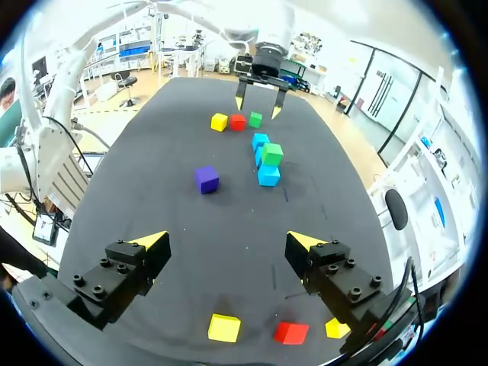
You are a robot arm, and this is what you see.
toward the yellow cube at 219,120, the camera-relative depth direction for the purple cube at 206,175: farther
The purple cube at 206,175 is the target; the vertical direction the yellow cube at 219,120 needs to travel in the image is down.
